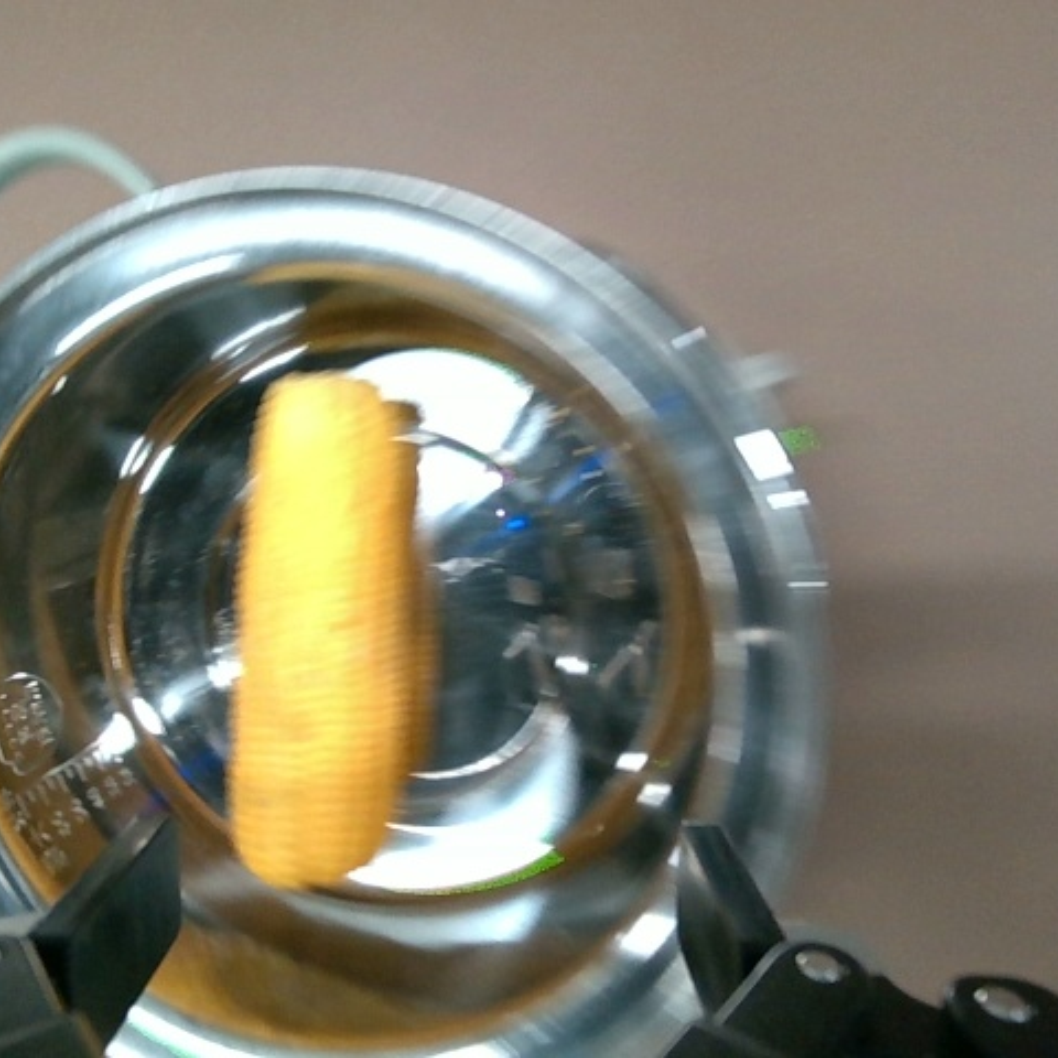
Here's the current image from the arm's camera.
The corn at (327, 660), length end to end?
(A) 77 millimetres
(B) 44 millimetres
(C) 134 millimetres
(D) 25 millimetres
(C) 134 millimetres
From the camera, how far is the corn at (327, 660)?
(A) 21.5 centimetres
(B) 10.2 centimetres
(A) 21.5 centimetres
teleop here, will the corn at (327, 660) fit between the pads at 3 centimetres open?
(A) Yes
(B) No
(B) No
